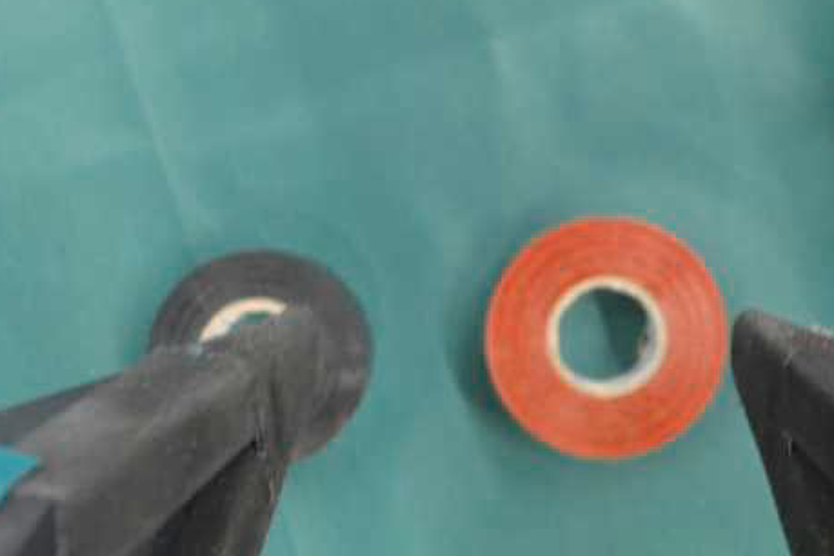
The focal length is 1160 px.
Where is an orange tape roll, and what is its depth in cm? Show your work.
Position in the image: (633, 413)
Endpoints: (606, 218), (606, 458)
Apparent size = 458 - 218 = 240 px
Physical size ≈ 7.5 cm
Distance from the camera = focal length * physical size / apparent size = 1160 * 7.5 / 240 = 36.2 cm
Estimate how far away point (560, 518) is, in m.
0.380
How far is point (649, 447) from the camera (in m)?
0.361
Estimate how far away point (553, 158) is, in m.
0.373
